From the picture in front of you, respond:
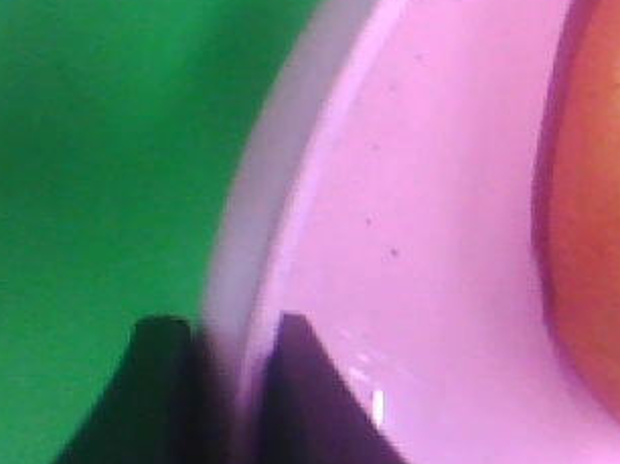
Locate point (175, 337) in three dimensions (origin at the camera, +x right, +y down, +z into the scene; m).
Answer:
(-0.015, 0.011, 0.111)

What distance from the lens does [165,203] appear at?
238mm

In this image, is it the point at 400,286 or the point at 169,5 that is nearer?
the point at 400,286

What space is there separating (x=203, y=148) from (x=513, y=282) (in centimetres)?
9.4

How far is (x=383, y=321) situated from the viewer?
152 millimetres

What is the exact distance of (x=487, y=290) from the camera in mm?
169

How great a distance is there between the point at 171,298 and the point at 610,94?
11.6 centimetres

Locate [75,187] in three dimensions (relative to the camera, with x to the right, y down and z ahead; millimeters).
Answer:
(-53, -10, 225)

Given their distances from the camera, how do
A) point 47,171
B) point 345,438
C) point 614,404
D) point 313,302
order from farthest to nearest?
1. point 47,171
2. point 614,404
3. point 313,302
4. point 345,438

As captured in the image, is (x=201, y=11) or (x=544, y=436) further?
(x=201, y=11)

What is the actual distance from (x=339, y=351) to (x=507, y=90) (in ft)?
0.169

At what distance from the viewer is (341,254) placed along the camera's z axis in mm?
143

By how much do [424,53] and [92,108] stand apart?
0.103 metres

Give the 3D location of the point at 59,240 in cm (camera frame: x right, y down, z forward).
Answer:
(-5.6, 0.2, 22.5)

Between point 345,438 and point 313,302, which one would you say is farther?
point 313,302

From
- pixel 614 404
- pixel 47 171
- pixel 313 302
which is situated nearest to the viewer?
pixel 313 302

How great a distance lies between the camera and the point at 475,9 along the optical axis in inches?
5.97

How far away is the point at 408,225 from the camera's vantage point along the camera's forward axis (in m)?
0.153

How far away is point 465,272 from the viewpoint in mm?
165

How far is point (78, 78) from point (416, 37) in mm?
104

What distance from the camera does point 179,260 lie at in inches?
9.48

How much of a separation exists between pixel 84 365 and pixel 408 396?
9.9cm

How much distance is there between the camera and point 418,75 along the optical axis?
147 millimetres
